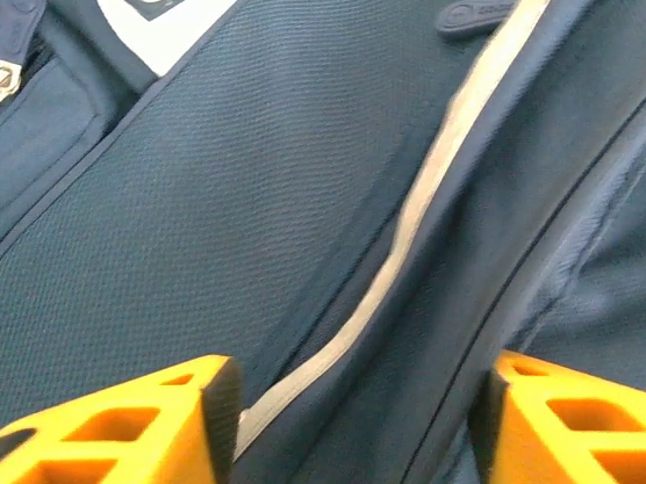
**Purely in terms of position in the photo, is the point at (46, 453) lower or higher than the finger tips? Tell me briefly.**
In the photo, the point at (46, 453) appears lower than the finger tips.

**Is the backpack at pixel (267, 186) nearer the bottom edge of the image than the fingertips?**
No.

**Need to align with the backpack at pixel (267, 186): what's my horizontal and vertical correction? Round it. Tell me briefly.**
3 centimetres to the left and 1 centimetre up.

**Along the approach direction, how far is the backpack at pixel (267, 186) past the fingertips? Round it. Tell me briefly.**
7 centimetres along the approach axis.

